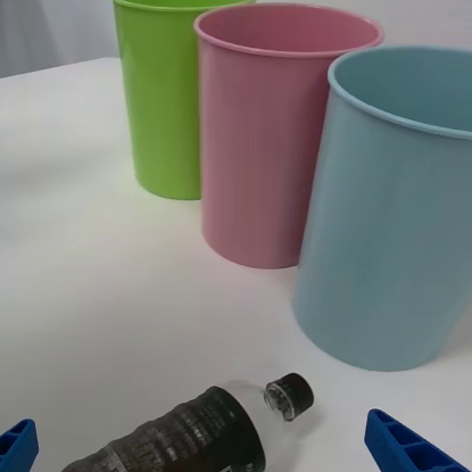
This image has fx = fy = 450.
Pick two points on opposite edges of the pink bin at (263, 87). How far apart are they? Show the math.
True size ≈ 26.4 cm
Edge pixels: (208, 243), (298, 4)
Size in the image = √((298 − 208)² + (243 − 4)²) = 255 px
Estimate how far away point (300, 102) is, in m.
0.378
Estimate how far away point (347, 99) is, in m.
0.283
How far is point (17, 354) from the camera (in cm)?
42.2
